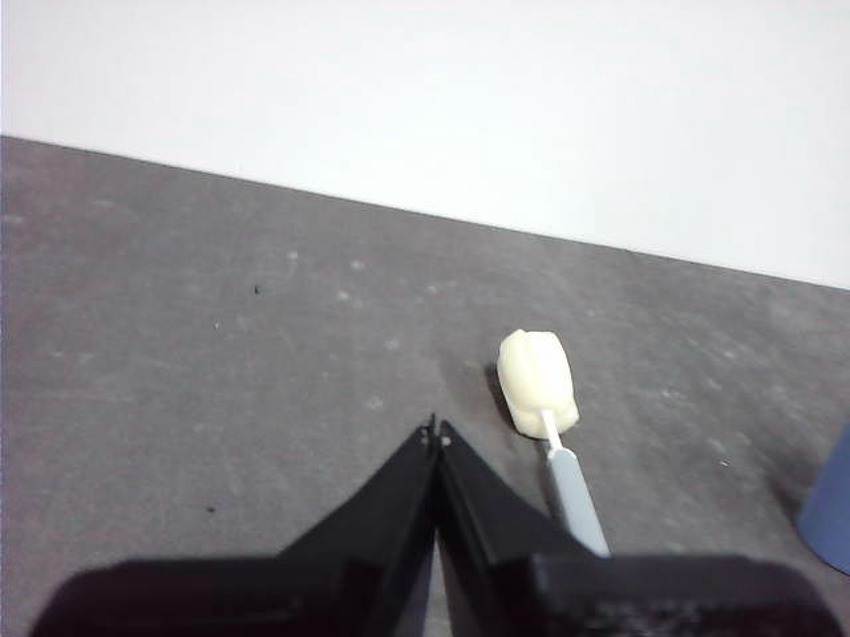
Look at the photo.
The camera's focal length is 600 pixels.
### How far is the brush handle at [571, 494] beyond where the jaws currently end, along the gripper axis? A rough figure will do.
about 20 cm

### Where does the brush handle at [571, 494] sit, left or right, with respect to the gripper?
right

